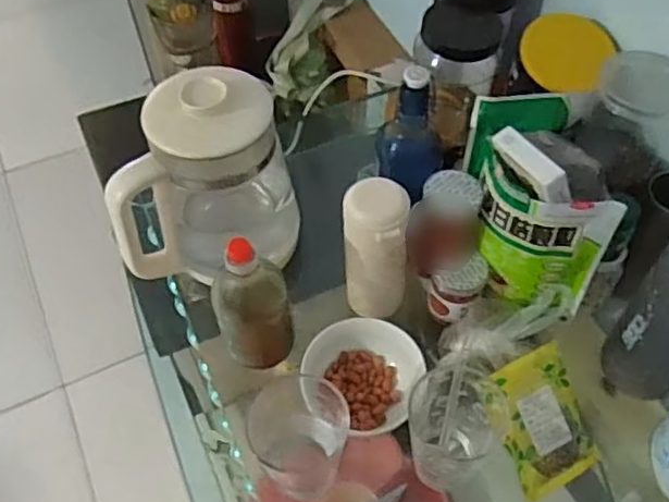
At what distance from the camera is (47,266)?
1.481 meters

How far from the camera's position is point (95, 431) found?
124.0 cm

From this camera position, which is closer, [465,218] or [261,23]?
[465,218]

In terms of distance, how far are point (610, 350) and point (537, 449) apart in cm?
14.3

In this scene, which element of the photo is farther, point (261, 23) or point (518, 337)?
point (261, 23)

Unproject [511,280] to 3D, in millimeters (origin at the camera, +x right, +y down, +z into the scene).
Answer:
(191, 32, 720)

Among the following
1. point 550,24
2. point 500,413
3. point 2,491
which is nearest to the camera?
point 500,413

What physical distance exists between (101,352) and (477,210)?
0.941 m

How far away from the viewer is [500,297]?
73.5cm

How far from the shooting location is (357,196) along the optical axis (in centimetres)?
64.3

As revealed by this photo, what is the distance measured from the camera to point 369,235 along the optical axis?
64.7 cm

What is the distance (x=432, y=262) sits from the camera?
73.3 cm

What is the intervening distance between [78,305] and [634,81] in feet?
3.800

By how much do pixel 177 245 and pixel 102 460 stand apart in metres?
0.624

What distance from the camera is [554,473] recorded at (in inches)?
25.99

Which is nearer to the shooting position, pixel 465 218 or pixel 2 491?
pixel 465 218

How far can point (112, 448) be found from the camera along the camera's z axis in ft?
3.994

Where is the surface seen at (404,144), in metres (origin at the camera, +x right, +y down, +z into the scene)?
(0.078, -0.118, 0.748)

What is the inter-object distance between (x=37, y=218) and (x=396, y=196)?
1139 mm

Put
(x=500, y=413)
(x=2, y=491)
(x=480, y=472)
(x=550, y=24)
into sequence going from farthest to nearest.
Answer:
(x=2, y=491)
(x=480, y=472)
(x=550, y=24)
(x=500, y=413)

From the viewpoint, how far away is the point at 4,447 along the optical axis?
126.3cm

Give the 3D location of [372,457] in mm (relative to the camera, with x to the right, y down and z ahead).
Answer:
(56, 300, 987)

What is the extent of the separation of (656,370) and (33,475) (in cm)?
105.6
